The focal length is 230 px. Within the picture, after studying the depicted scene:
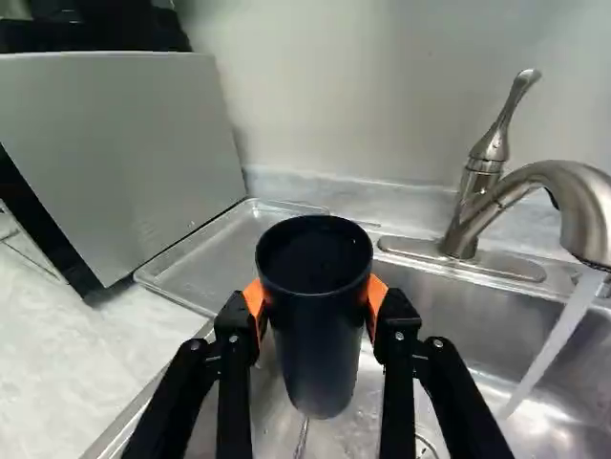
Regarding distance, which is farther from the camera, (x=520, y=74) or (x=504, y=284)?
(x=504, y=284)

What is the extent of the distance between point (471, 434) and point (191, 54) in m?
0.562

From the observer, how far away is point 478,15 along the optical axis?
0.310 metres

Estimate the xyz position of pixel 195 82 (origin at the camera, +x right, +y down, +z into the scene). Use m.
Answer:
(-0.211, -0.277, 0.403)

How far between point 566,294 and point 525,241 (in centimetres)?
11.7

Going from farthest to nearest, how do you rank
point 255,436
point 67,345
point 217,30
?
point 217,30 → point 67,345 → point 255,436

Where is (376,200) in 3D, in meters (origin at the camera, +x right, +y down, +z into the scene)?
(0.137, -0.082, 0.495)

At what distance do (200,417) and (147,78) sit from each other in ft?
1.553

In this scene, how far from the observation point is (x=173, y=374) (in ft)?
0.343

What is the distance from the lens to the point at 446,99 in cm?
37.8

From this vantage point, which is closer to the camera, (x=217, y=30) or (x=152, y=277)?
(x=152, y=277)

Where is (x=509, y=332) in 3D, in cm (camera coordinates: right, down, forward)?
(32.0, 15.3, 36.5)

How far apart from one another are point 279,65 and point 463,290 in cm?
54.1

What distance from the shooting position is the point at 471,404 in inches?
3.53

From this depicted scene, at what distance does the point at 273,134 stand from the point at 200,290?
1.256 feet

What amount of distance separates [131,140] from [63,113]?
7.7 centimetres

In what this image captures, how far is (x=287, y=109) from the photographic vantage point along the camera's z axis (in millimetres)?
495

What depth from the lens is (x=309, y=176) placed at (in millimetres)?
535

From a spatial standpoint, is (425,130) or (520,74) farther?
(425,130)

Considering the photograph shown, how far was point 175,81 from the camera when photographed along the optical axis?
372 millimetres

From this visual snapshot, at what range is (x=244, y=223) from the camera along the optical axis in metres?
0.556

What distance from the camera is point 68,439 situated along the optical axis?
211 mm

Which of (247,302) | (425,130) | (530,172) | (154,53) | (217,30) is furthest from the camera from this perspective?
(217,30)
